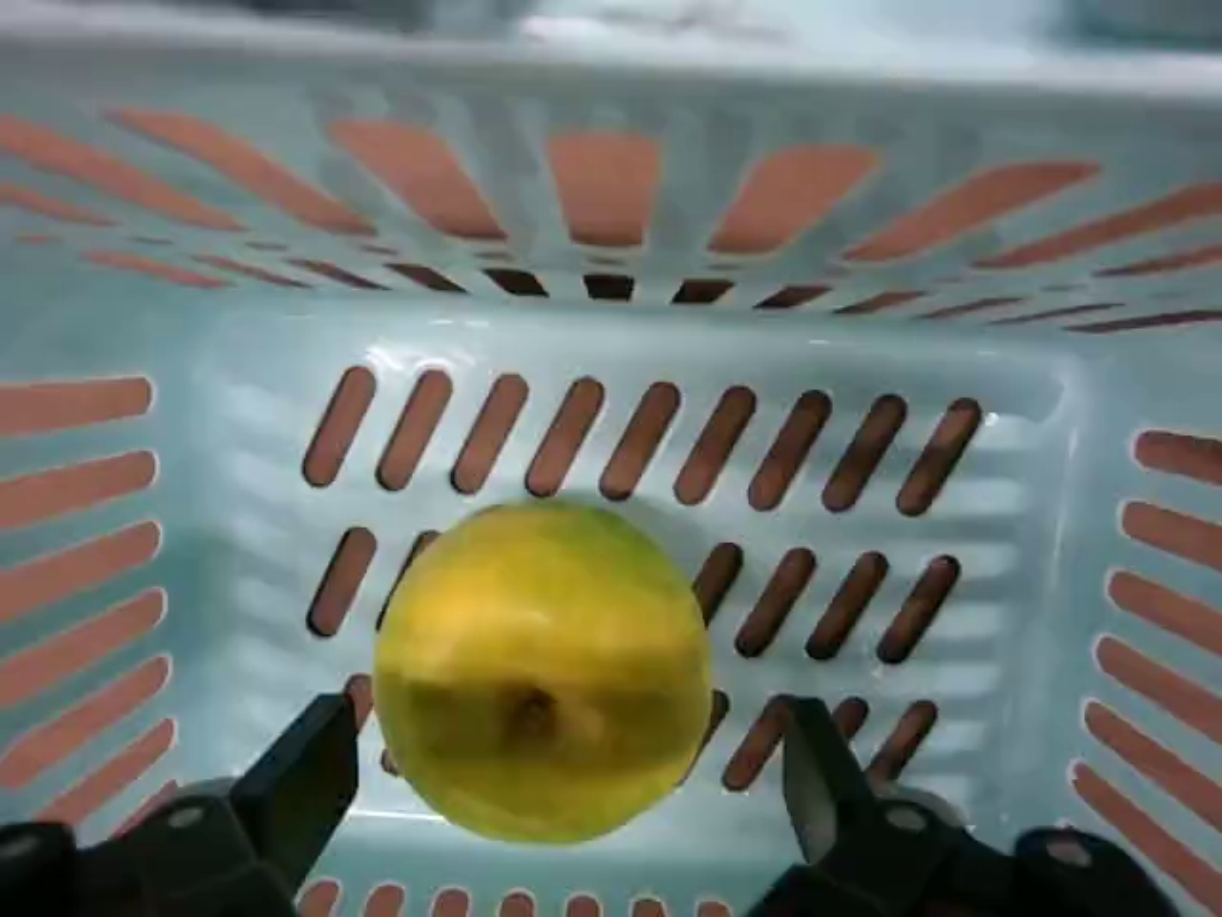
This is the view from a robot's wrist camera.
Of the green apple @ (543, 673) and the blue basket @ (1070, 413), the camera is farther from the blue basket.
